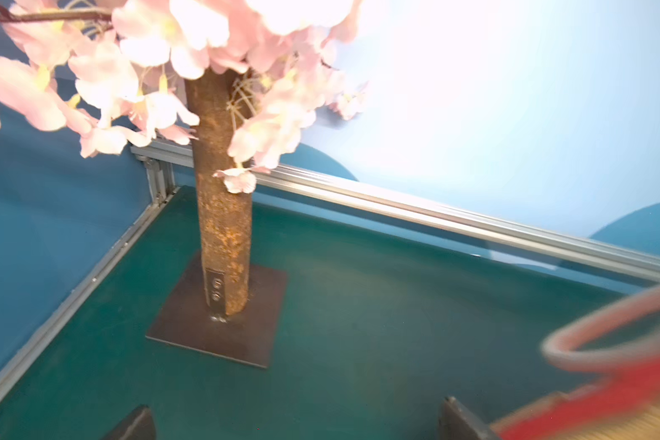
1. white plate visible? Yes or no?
no
2. Locate a dark base plate and estimate the distance from the camera (cm).
(219, 322), 34 centimeters
3. Where in the image can you see a trunk?
(221, 234)
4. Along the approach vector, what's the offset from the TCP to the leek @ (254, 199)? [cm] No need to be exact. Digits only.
no leek in view
